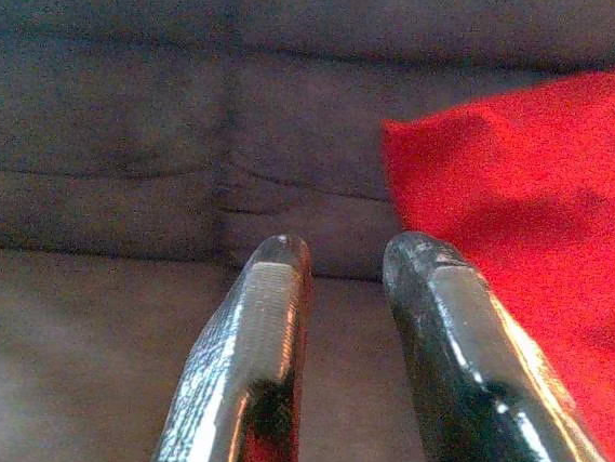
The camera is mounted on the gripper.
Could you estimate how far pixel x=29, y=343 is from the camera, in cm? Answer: 49.6
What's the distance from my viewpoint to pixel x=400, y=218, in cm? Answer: 58.8
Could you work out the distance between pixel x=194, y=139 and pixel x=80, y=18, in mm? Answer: 205
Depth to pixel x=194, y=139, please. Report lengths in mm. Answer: 614
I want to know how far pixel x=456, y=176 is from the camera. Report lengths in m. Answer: 0.534
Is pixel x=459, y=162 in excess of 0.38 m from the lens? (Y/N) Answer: Y
